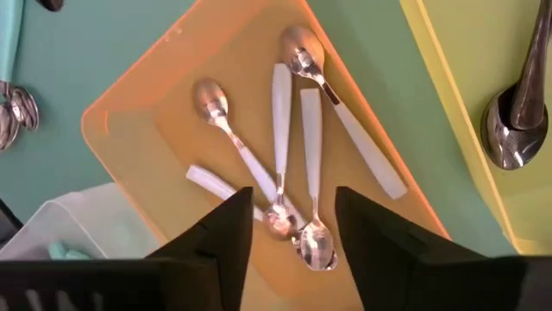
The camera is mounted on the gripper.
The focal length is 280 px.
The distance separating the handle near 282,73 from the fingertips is 5in.
